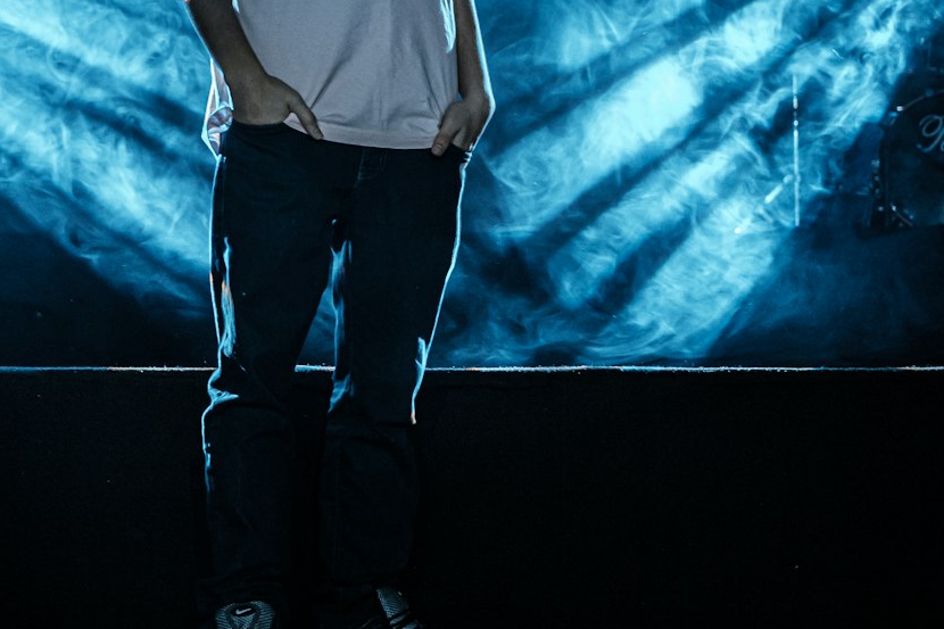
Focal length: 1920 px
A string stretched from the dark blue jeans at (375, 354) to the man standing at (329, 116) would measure 1 foot.
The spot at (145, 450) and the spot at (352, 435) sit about 1 foot from each other.
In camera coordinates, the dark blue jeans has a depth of 9 feet.
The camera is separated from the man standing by 9 feet.
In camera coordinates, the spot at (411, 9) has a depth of 9 feet.
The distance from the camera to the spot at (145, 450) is 10 feet.
